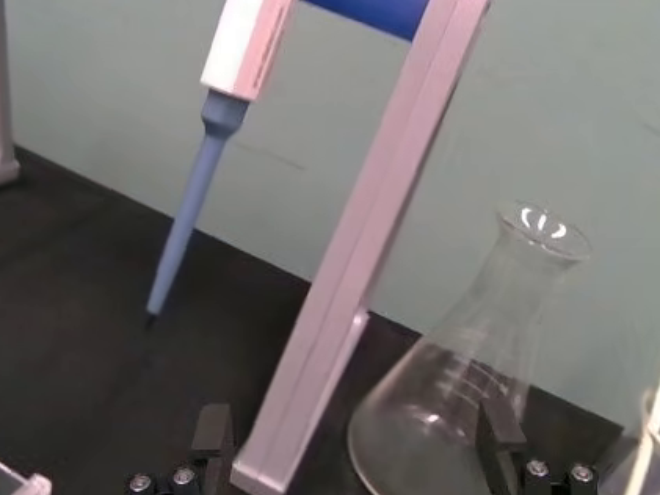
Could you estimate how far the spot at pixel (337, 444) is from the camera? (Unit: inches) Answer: 12.9 inches
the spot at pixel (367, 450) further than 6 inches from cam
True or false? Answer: true
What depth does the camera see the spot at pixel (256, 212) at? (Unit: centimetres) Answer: 75.9 centimetres
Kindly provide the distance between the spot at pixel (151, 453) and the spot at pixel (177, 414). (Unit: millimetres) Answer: 28 millimetres
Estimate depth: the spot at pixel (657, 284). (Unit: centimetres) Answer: 62.9 centimetres
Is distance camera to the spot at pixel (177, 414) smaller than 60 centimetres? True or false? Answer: true
